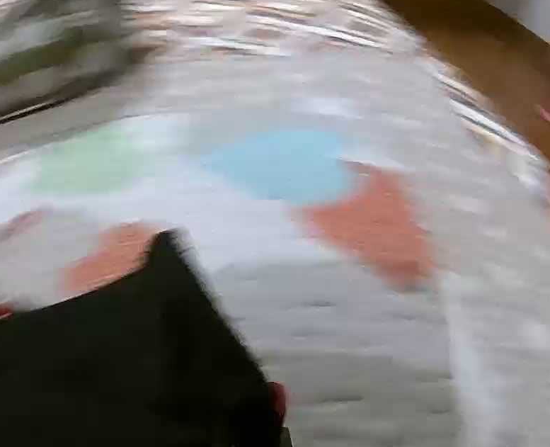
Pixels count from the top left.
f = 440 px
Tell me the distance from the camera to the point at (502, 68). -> Its depth is about 179.0 cm.
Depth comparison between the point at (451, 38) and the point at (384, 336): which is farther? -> It would be the point at (451, 38).
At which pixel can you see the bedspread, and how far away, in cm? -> (398, 334), 18.5 cm
